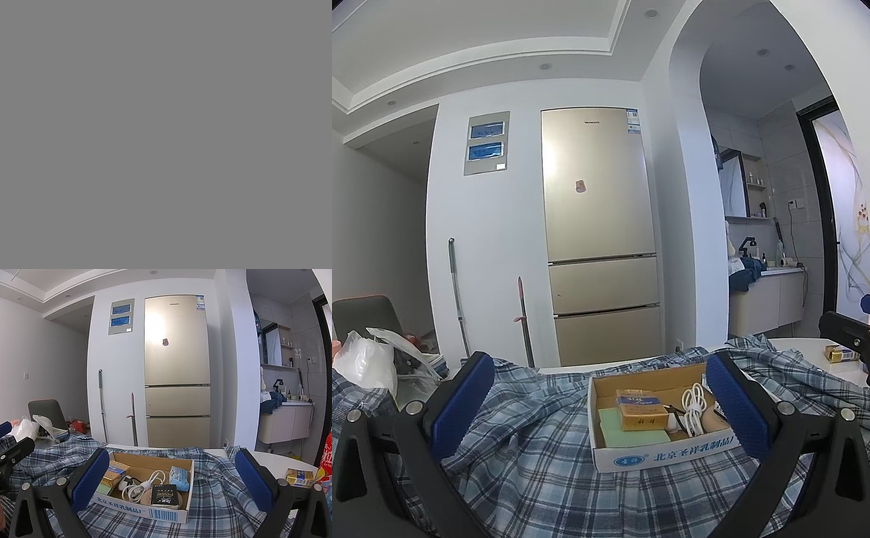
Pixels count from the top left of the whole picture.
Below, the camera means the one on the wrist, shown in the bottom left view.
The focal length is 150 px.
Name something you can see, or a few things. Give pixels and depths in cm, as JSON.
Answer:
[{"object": "tabletop", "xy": [281, 458], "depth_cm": 37.2}, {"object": "black packet", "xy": [165, 494], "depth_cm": 23.4}, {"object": "blue pouch", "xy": [179, 475], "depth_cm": 30.1}, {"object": "cardboard box", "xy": [147, 508], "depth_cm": 20.5}]

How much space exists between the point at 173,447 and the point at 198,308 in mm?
1225

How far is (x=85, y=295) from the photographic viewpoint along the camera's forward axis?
167.9cm

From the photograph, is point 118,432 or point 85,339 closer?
point 118,432

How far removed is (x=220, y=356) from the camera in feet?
5.312

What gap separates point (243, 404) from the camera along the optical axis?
1212 mm

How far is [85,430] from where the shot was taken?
285.5 cm

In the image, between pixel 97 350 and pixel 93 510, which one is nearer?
pixel 93 510

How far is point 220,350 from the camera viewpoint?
161.0 centimetres

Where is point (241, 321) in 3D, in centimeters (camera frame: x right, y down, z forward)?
(69.3, -77.0, 111.5)

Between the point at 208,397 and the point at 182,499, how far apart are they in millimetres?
991

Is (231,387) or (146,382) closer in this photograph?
(146,382)

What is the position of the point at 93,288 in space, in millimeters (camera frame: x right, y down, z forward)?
(-1095, -1732, 1563)

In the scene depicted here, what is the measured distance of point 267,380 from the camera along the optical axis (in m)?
1.529

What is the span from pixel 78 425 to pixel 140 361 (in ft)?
6.632

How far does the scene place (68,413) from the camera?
281.4 cm

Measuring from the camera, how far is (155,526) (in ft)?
0.637

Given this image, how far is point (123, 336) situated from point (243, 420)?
1649 millimetres
